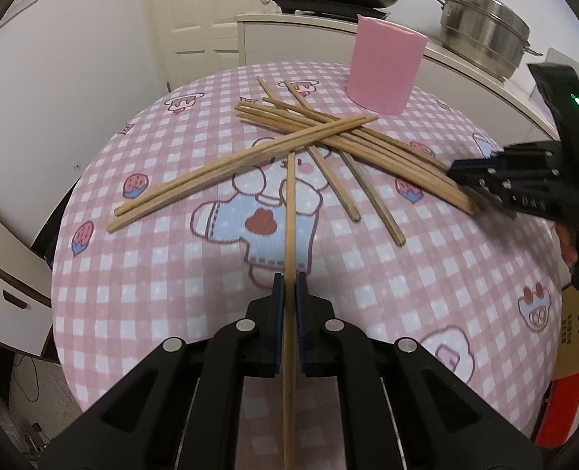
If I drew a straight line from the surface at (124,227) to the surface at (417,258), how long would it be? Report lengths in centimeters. approximately 21.0 centimeters
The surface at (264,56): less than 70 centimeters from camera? yes
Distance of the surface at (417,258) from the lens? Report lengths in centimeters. approximately 14.1 centimeters
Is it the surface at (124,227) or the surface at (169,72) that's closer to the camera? the surface at (124,227)
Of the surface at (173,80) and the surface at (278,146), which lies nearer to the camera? the surface at (278,146)
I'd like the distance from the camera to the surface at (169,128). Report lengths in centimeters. approximately 20.8 centimeters
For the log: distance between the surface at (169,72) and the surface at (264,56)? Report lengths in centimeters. approximately 113.6 centimeters
